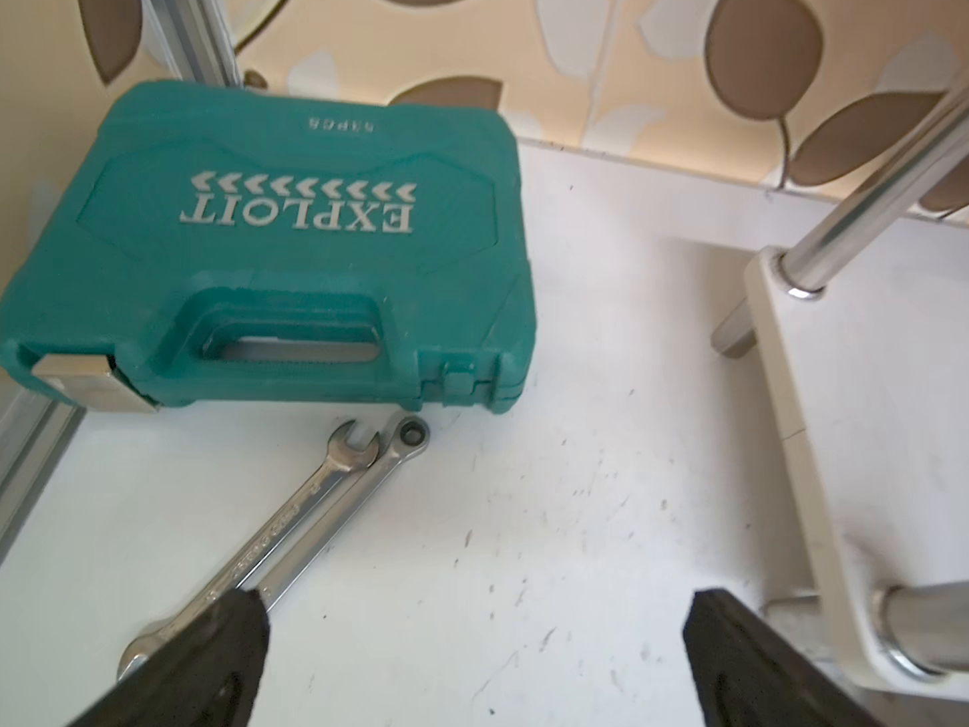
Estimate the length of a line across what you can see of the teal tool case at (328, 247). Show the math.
True size ≈ 23.4 cm
Opposite edges: (36, 245), (526, 249)
Apparent size = sqrt((526 - 36)^2 + (249 - 245)^2) = 490 px
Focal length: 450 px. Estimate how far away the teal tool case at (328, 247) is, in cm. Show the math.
Distance = focal length * true size / apparent size = 450 * 23.4 / 490 = 21.5 cm
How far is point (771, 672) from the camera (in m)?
0.071
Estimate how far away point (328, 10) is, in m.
0.342
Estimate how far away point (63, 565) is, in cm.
19.8
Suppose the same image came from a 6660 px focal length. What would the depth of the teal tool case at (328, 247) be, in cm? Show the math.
Distance = focal length * true size / apparent size = 6660 * 23.4 / 490 = 318.0 cm
